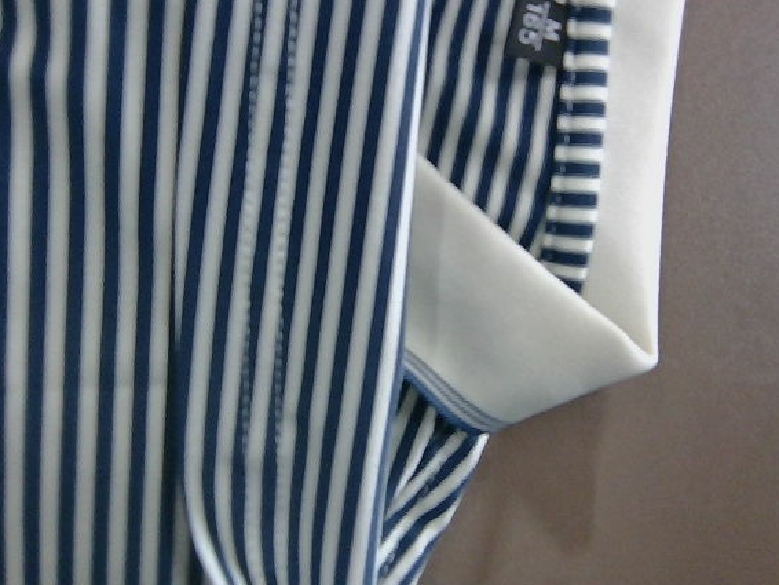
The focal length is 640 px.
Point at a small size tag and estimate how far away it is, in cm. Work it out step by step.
Pixel: (534, 40)
Opposite edges: (512, 21), (564, 35)
Apparent size = √((564 - 512)² + (35 - 21)²) = 54 px
Real size ≈ 1.2 cm
Depth = focal length · real size / apparent size = 640 · 1.2 / 54 = 14.2 cm
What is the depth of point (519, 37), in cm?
13.7
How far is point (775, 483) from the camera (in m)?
0.176
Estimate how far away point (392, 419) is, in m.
0.130
